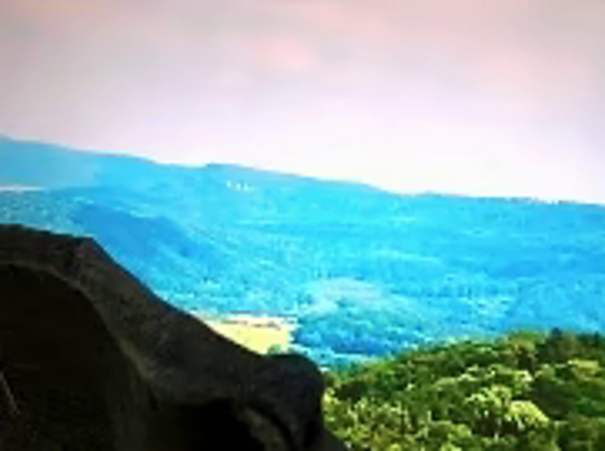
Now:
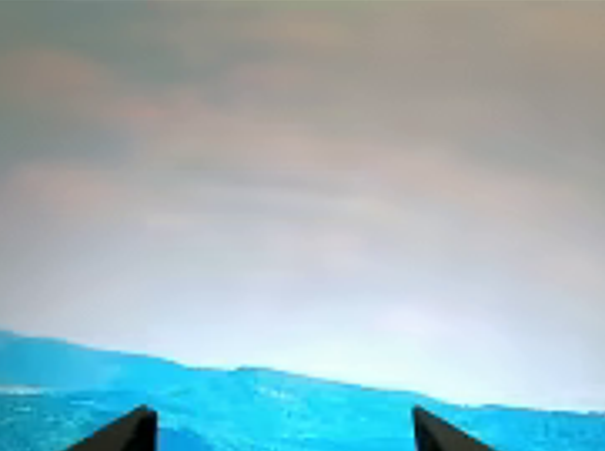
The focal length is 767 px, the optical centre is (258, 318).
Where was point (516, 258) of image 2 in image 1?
[460, 59]
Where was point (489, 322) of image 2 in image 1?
[431, 119]
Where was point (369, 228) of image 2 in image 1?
[326, 33]
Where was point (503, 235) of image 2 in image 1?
[449, 37]
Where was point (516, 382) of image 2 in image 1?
[451, 172]
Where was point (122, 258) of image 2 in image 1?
[101, 67]
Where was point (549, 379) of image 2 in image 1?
[481, 169]
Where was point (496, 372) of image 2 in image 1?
[434, 164]
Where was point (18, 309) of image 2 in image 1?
[11, 115]
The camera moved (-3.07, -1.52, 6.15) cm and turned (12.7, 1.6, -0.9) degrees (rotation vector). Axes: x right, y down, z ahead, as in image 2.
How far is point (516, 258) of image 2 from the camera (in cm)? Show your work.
In image 1: (460, 59)
Lens distortion: small
Without the rotation = (460, 59) rotated by (-12.7, -1.6, 0.9) degrees = (431, 242)
Parallax in x = 431 - 516 = -85 px
Pixels from centre = 431 - 258 = 173 px
Depth = (focal length · move right - pixels from centre · move ahead) / parallax = (767 · (-3.07) - 173 · 6.15) / (-85) = (-2354.69 - 1063.95) / (-85) = -3418.64 / (-85) = 40.2 cm
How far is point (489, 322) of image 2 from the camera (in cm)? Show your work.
In image 1: (431, 119)
Lens distortion: small
Without the rotation = (431, 119) rotated by (-12.7, -1.6, 0.9) degrees = (405, 296)
Parallax in x = 405 - 489 = -84 px
Pixels from centre = 405 - 258 = 147 px
Depth = (focal length · move right - pixels from centre · move ahead) / parallax = (767 · (-3.07) - 147 · 6.15) / (-84) = (-2354.69 - 904.05) / (-84) = -3258.74 / (-84) = 38.8 cm
